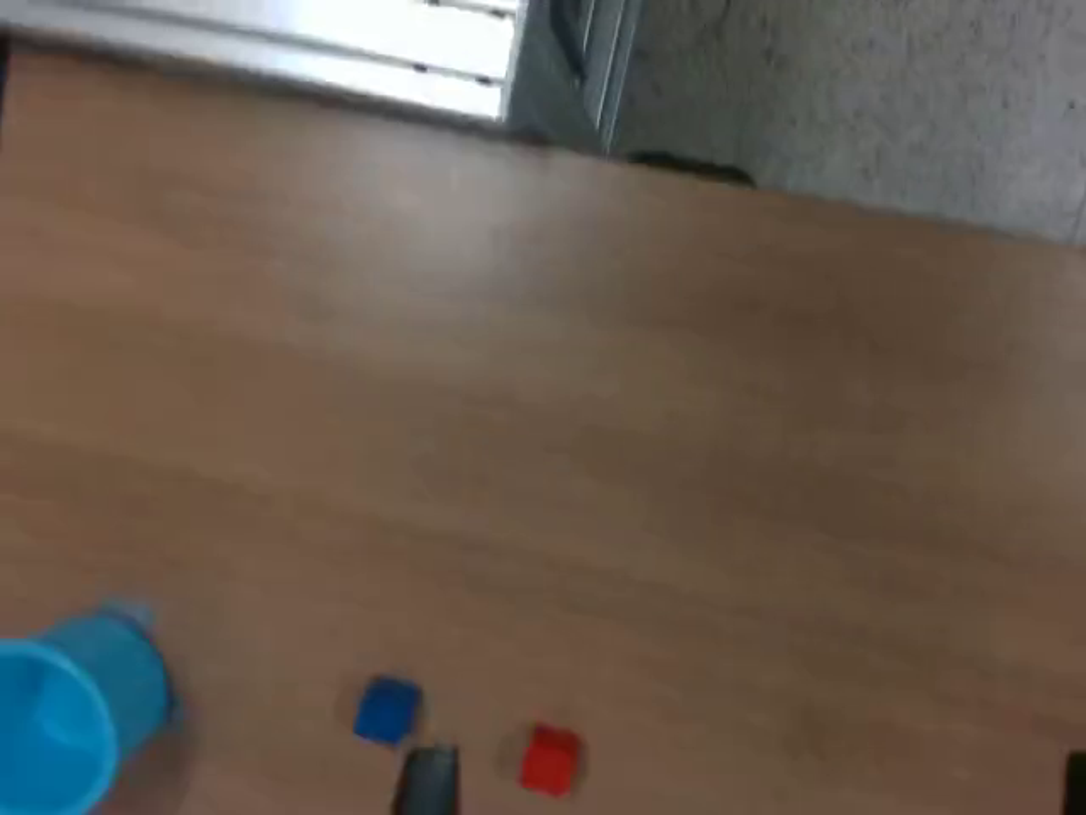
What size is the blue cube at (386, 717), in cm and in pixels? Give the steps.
Actual size ~ 3.6 cm
Edge pixels: (380, 743), (396, 677)
Size in the image = sqrt((396 - 380)**2 + (743 - 677)**2) = 68 px
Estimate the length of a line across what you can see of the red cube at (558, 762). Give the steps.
Actual size ~ 2.9 cm
Edge pixels: (524, 754), (579, 767)
Size in the image = sqrt((579 - 524)**2 + (767 - 754)**2) = 57 px
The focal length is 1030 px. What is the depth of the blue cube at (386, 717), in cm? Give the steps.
Distance from the camera = focal length * actual size / size in the image = 1030 * 3.6 / 68 = 54.5 cm
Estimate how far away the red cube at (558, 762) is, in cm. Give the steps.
Distance from the camera = focal length * actual size / size in the image = 1030 * 2.9 / 57 = 52.4 cm
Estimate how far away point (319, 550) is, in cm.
56.7
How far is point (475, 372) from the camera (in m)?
0.544
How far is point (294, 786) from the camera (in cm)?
58.7
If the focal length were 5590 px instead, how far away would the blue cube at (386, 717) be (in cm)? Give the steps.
Distance from the camera = focal length * actual size / size in the image = 5590 * 3.6 / 68 = 295.9 cm
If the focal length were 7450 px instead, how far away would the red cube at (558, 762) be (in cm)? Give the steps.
Distance from the camera = focal length * actual size / size in the image = 7450 * 2.9 / 57 = 379.0 cm
